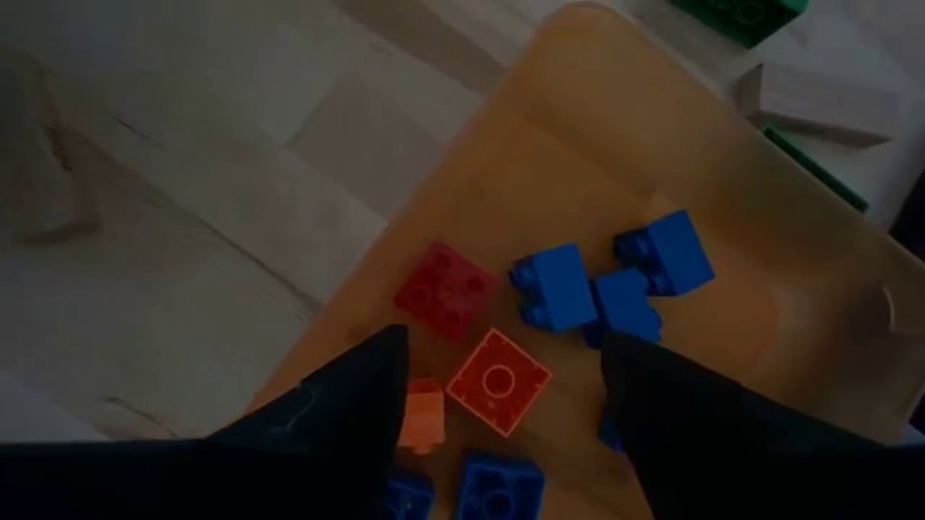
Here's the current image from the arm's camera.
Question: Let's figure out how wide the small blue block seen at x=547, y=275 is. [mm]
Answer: 26 millimetres.

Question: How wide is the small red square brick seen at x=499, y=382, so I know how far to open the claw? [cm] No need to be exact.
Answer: 3 centimetres.

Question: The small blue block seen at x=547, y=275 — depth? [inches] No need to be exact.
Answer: 7 inches.

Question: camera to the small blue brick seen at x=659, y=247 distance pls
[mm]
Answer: 191 millimetres.

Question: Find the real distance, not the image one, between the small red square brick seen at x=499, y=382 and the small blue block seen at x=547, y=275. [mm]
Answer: 48 millimetres.

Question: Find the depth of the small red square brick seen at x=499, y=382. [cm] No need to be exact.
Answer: 19 centimetres.

